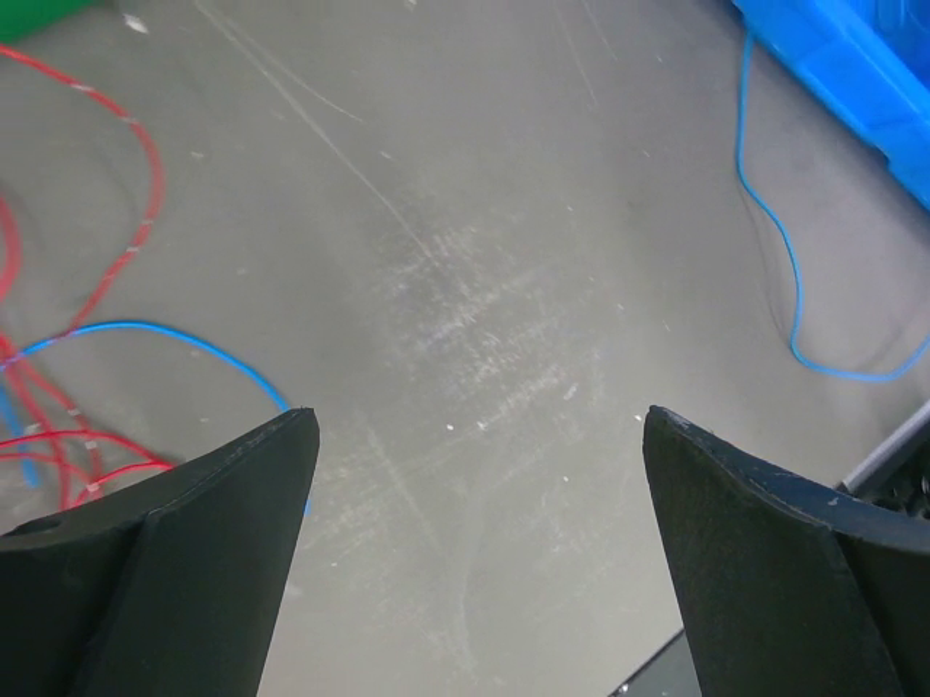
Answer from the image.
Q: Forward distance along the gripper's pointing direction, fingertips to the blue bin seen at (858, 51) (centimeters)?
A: 22.3
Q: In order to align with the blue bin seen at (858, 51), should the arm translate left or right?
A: right
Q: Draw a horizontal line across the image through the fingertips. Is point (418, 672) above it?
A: no
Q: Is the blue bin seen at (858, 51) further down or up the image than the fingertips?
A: up
